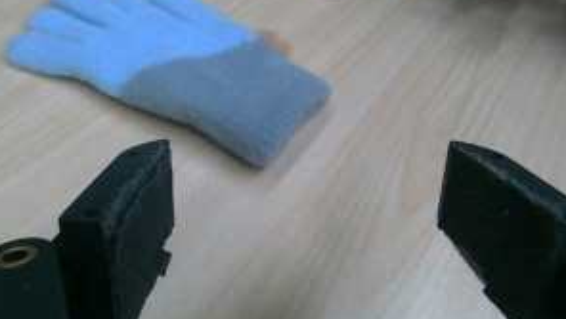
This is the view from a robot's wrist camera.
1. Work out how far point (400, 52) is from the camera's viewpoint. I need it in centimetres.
About 23.1 centimetres
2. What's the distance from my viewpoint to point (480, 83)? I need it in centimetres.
About 22.9 centimetres
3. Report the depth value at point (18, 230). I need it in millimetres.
About 130 millimetres
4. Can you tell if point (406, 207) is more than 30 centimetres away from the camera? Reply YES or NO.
NO
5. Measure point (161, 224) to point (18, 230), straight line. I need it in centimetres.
About 7.0 centimetres
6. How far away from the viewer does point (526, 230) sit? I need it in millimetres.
About 75 millimetres
